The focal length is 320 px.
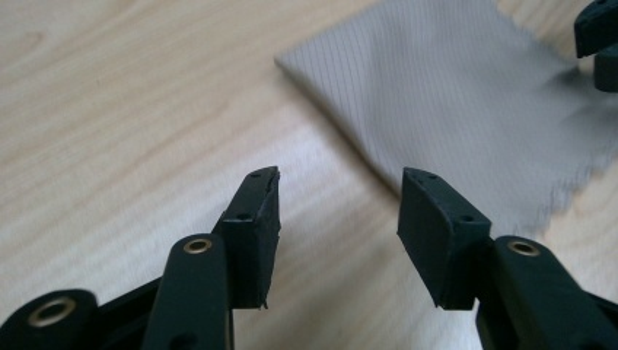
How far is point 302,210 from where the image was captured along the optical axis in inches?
4.76

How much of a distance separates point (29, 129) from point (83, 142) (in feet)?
0.081

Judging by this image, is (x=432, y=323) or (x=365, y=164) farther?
(x=365, y=164)

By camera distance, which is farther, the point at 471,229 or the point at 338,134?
the point at 338,134

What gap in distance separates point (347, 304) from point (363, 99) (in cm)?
8.5

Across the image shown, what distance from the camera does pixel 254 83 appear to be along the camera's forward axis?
14.8 centimetres

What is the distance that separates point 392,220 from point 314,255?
0.033 m

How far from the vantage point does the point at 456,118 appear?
0.142 metres

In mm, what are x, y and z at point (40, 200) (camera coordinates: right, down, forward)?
(-102, 9, 119)

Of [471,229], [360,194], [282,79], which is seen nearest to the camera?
[471,229]

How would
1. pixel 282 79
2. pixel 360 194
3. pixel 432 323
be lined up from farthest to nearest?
pixel 282 79 > pixel 360 194 > pixel 432 323

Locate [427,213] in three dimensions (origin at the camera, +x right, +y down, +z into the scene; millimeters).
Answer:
(29, 9, 79)

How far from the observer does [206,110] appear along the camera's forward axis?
141 millimetres

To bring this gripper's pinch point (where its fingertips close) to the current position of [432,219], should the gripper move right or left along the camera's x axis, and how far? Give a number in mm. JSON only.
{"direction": "right", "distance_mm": 20}

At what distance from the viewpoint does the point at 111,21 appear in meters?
0.164

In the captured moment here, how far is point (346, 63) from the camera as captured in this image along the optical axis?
147mm

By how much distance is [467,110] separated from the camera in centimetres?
14.4

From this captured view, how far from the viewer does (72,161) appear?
0.127 meters

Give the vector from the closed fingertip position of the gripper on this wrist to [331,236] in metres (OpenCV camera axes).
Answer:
(-0.001, 0.015, 0.003)

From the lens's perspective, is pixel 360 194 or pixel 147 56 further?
pixel 147 56

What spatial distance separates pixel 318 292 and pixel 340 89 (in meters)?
0.085

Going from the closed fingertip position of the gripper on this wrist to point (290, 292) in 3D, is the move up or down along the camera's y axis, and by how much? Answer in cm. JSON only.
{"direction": "down", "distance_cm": 3.2}

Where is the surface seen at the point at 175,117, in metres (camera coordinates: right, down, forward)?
(-0.058, -0.025, 0.138)

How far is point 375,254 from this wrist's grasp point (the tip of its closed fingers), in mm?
26

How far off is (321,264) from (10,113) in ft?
0.482

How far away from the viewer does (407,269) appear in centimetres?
11.3

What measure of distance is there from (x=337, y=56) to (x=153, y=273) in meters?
0.118
